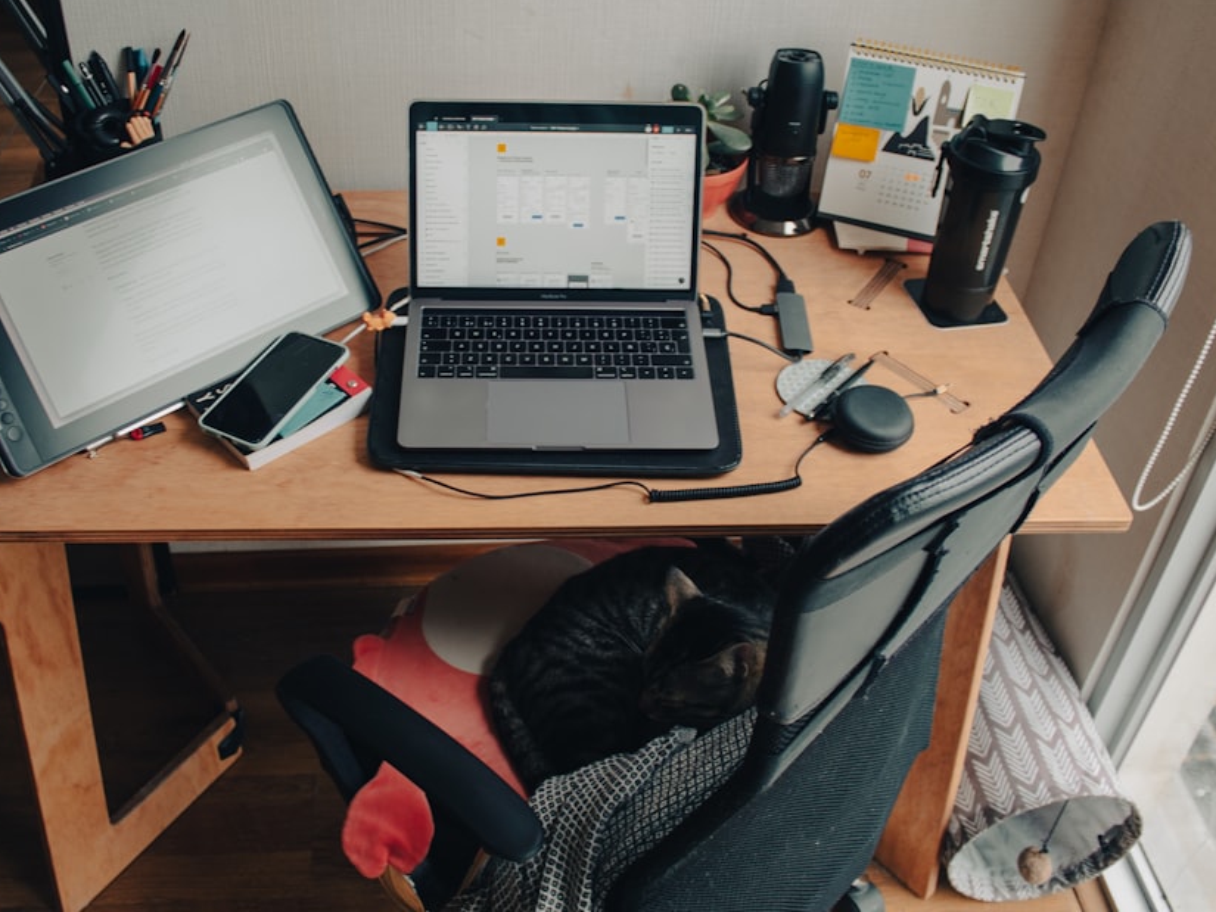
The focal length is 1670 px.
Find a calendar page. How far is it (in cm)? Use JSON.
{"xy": [904, 133], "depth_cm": 179.6}
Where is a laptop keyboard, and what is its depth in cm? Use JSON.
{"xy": [554, 344], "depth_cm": 166.5}
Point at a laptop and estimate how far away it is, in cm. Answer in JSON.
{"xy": [556, 279], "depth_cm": 170.3}
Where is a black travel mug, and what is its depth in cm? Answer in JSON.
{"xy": [977, 214], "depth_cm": 165.7}
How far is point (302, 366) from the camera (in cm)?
162.0
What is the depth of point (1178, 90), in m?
1.752
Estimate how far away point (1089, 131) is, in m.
1.926
